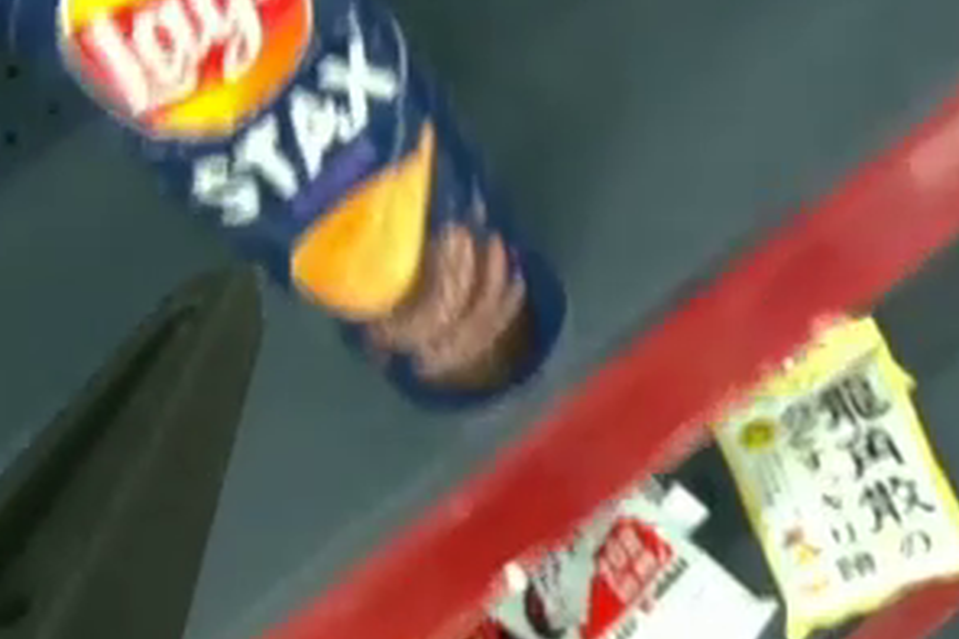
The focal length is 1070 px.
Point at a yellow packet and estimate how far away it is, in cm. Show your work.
Location: (853, 510)
Endpoints: (747, 510), (928, 440)
Apparent size = sqrt((928 - 747)^2 + (510 - 440)^2) = 194 px
True size: about 12.7 cm
Distance from the camera = focal length * true size / apparent size = 1070 * 12.7 / 194 = 70.0 cm
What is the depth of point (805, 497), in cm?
70.3
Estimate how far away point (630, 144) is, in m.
0.37
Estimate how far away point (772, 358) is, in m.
0.35
